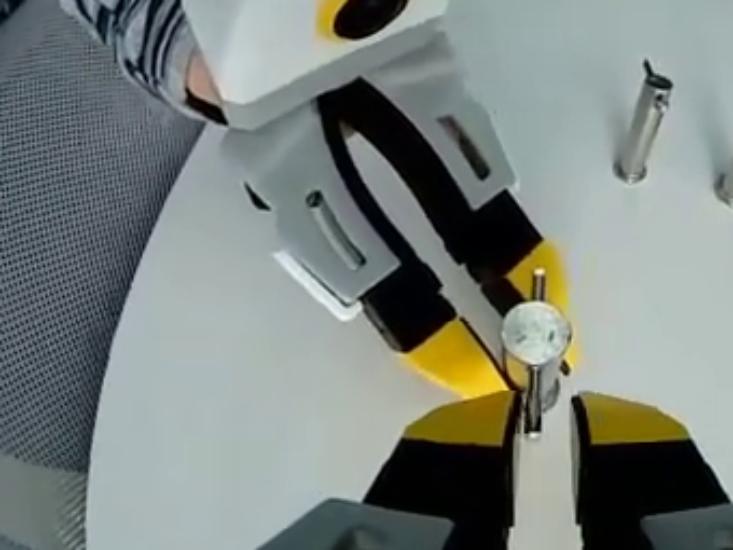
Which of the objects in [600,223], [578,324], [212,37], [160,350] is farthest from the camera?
[160,350]

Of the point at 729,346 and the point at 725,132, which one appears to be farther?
the point at 725,132

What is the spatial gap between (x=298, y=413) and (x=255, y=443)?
0.025 meters

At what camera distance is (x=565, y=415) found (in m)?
0.162

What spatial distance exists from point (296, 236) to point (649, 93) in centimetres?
15.8

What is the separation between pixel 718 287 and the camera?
0.165 metres

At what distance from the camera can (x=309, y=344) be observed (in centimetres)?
20.4

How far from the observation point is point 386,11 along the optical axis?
9.9 cm

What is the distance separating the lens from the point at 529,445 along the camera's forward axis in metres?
0.161

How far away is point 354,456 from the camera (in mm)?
175

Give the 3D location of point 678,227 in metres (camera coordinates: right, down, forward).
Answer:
(0.151, -0.020, 0.185)

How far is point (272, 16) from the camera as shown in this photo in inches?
3.37

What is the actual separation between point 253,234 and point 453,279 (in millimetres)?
111

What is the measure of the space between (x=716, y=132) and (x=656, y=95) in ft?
0.331

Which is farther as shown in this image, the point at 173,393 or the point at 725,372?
the point at 173,393

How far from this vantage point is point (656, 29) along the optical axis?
0.875 feet

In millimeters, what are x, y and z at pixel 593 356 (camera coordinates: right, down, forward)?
(90, 37, 169)

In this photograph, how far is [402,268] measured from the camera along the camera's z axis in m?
0.136

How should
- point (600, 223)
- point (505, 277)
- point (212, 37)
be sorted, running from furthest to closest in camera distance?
point (600, 223) > point (505, 277) > point (212, 37)

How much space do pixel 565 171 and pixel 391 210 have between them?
95mm

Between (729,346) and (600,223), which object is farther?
(600,223)

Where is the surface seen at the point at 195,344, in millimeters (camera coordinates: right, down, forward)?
(-88, 36, 217)
